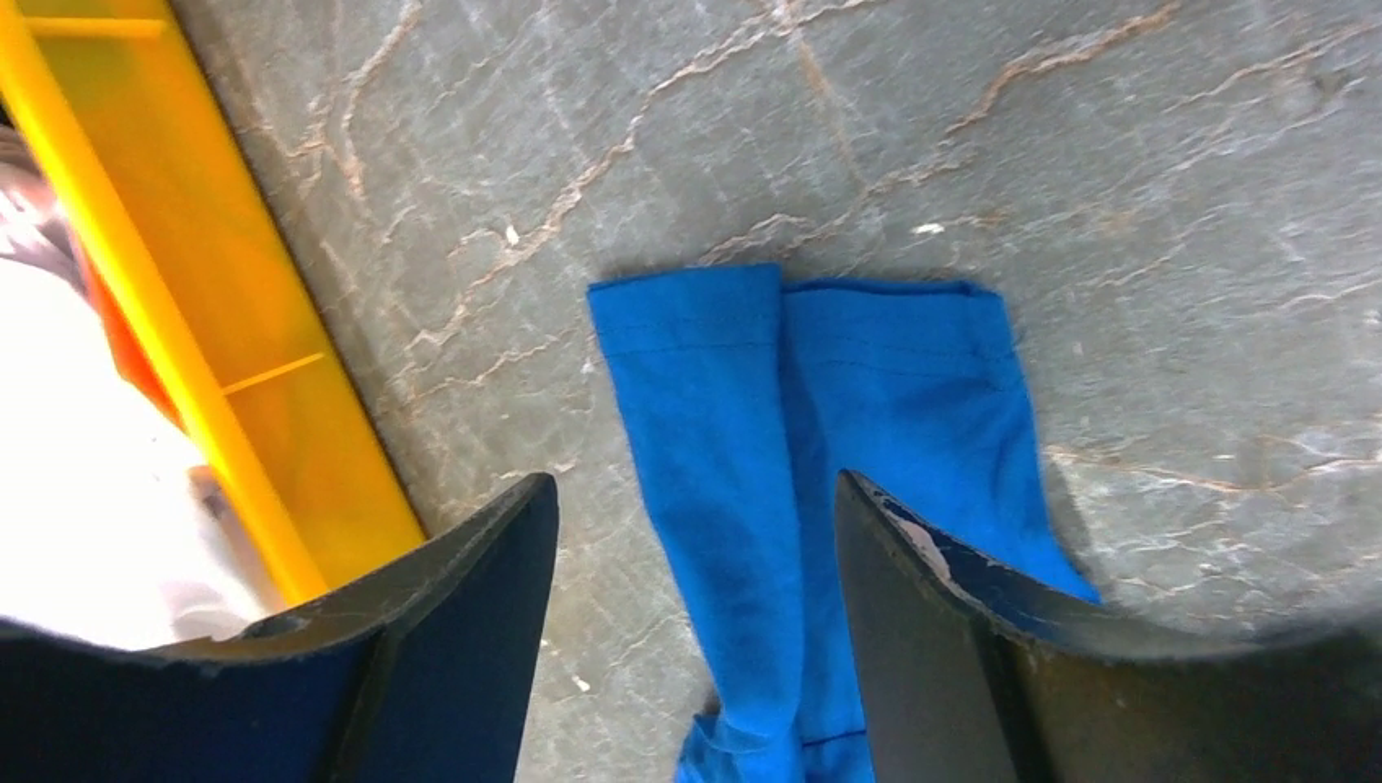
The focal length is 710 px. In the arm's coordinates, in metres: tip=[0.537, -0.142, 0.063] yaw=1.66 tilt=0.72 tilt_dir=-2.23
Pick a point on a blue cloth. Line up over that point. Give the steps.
Blue cloth: pixel (789, 384)
Going straight down, the gripper lands at: (758, 428)
Error right in the image ≈ 0.004 m
Error up in the image ≈ 0.011 m
Image right, in the arm's axes = (cos(yaw), sin(yaw)) = (cos(1.66), sin(1.66)) = (-0.089, 0.996)
Image up, in the arm's axes = (-sin(yaw), cos(yaw)) = (-0.996, -0.089)
Move = error right × image right + error up × image up = 0.004 × (-0.089, 0.996) + 0.011 × (-0.996, -0.089) = (-0.011, 0.003) m
Target = tip + move = (0.537, -0.142) + (-0.011, 0.003) = (0.526, -0.139) m
Distance to move = √((-0.011)² + 0.003²) = 0.011 m
Lined up to begin with (within 0.02 m)? 0.011 < 0.02, so yes
